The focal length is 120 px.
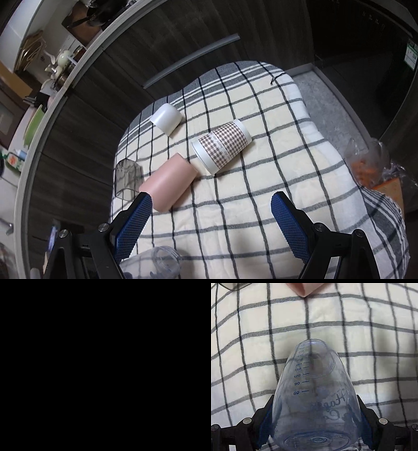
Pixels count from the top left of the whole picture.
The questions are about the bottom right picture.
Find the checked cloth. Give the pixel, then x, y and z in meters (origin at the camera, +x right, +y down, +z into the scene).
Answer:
(376, 333), at (0.109, -0.058, 0.191)

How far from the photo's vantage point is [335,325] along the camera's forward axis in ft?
0.611

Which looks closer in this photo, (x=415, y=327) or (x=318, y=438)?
(x=318, y=438)

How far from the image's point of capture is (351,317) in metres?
0.184

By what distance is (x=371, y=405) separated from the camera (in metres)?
0.219

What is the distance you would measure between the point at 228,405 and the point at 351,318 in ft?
0.912

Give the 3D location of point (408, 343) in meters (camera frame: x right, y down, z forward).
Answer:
(0.195, -0.048, 0.197)

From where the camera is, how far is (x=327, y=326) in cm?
18.6

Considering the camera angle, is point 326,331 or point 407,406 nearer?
point 326,331

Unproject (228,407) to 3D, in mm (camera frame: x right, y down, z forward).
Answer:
(-170, 81, 191)

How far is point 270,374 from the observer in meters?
0.197

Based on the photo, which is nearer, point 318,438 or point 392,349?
point 318,438

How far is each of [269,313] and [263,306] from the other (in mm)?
19

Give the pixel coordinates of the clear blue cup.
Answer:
(315, 399)

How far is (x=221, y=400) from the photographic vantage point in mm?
187

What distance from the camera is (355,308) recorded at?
0.181 metres

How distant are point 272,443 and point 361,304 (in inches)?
12.06

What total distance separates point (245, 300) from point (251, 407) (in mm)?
194

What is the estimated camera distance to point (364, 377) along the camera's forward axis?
0.207m
